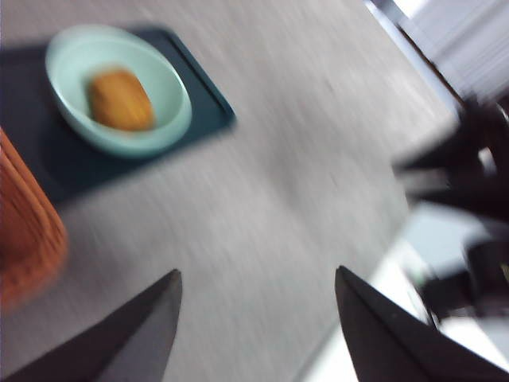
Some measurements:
Question: Please report the up or down distance, in the wrist camera image, between the gripper's pointing line and the bowl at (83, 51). Measure in cm. Spell it out.
Answer: Up: eight centimetres

Question: Tell me which way, left or right, the TCP should go for the tray at (67, 167).
Answer: Left

Question: You're trying to reach the bowl. Move left or right?
Answer: Left

Question: How far past the fingertips, in the pointing direction, is the tray at (67, 167)? Measure in cm. Spell it out.
Answer: Twenty-one centimetres

